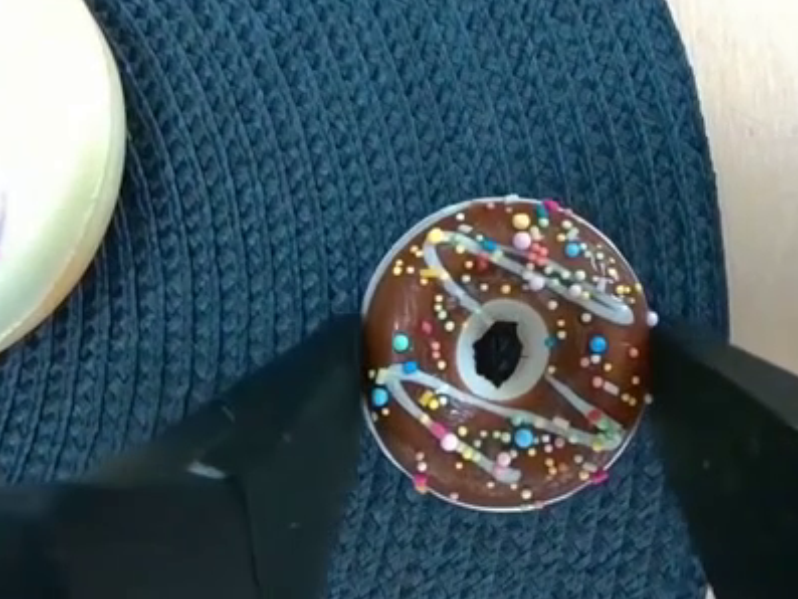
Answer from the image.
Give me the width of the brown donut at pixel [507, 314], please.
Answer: 4.2 cm
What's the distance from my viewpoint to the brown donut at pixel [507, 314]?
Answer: 9.9 cm
